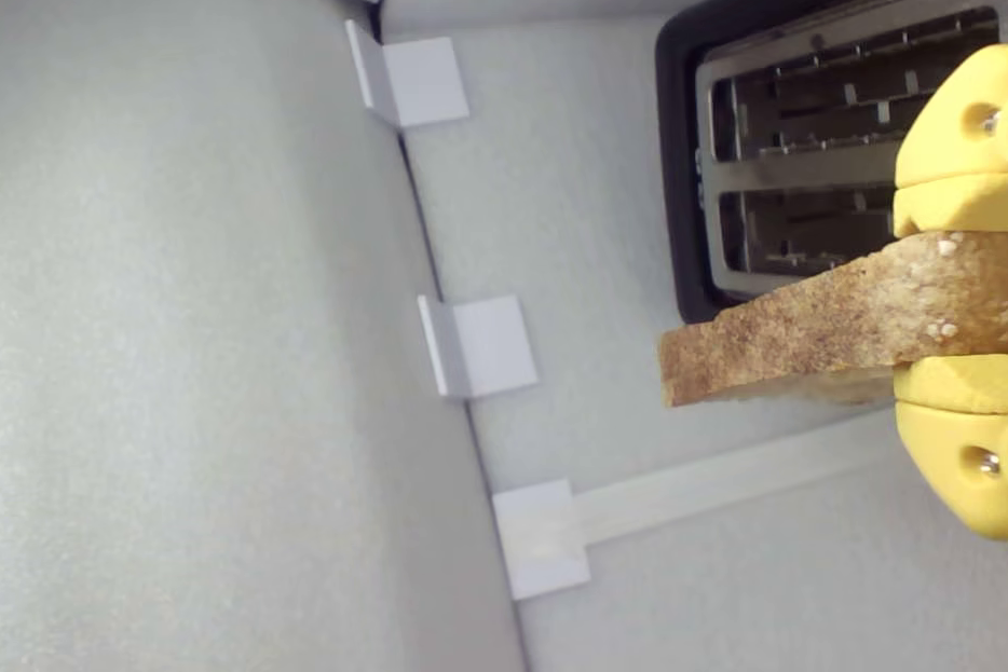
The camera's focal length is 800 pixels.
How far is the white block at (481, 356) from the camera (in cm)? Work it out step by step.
Actual size ≈ 7.1 cm
Opposite edges: (469, 303), (490, 393)
Apparent size = √((490 − 469)² + (393 − 303)²) = 92 px
Depth = focal length × actual size / apparent size = 800 × 7.1 / 92 = 61.7 cm
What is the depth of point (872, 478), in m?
0.67
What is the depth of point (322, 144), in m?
0.56
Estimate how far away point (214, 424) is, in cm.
41.8
